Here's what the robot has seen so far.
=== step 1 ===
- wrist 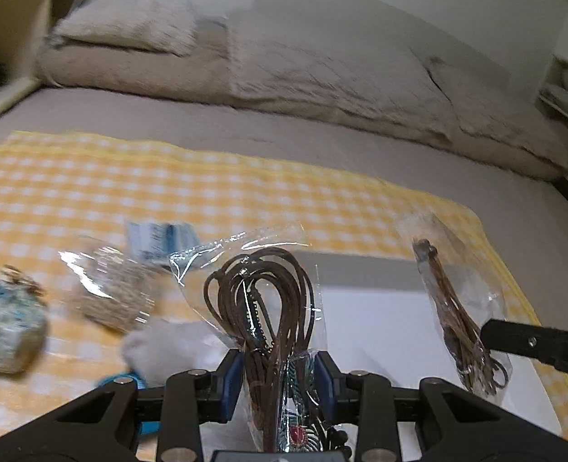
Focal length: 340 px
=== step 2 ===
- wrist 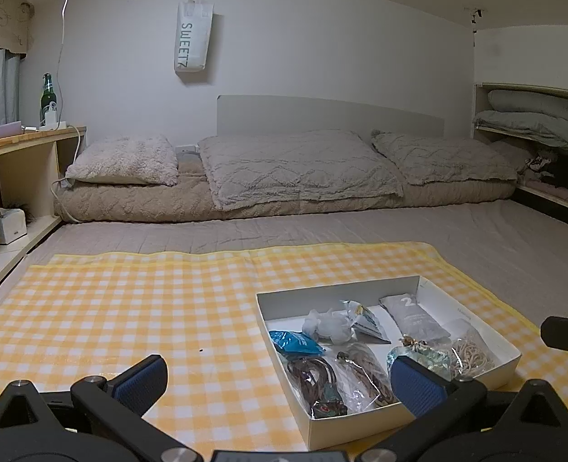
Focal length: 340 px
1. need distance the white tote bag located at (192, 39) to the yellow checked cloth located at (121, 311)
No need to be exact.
108 centimetres.
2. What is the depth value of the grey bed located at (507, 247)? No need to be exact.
89 centimetres.
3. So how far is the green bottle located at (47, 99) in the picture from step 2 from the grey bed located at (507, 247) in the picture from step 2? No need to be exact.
176 centimetres.
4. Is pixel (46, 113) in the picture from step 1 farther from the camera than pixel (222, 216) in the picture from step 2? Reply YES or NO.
NO.
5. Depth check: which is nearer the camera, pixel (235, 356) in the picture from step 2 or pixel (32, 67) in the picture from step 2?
Pixel (235, 356) in the picture from step 2.
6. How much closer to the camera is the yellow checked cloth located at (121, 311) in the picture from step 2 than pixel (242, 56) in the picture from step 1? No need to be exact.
29 centimetres.
